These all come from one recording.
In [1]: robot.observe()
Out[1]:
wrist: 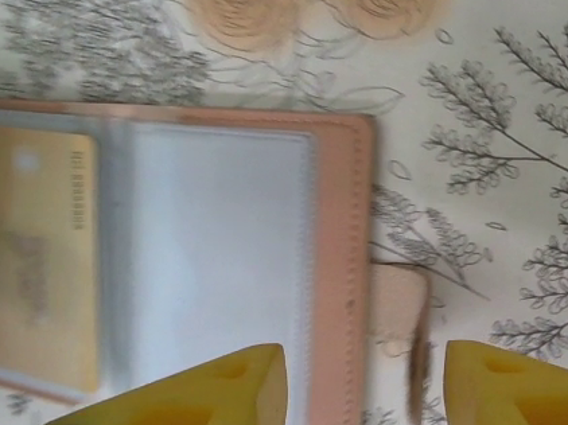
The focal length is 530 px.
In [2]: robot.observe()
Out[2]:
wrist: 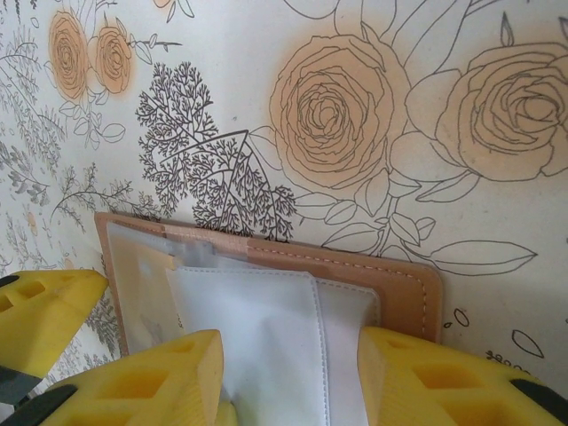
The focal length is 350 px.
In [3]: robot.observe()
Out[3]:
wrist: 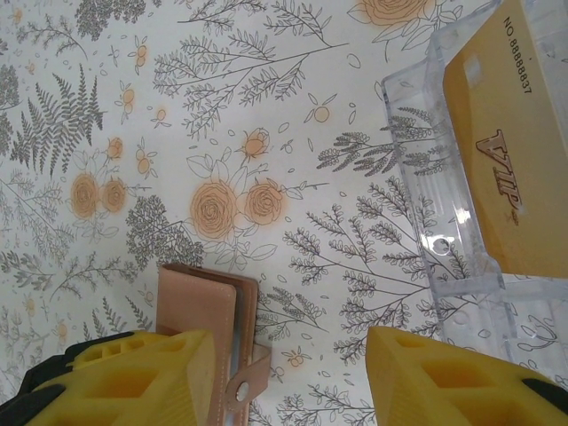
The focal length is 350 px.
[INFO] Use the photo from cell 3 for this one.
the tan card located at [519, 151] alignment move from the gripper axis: right by 73 millimetres and up by 43 millimetres
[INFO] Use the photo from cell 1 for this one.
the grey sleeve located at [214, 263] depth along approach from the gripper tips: 65 millimetres
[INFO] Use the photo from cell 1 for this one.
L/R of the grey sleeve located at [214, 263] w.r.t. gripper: left
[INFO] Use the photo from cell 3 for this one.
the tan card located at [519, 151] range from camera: 109 millimetres
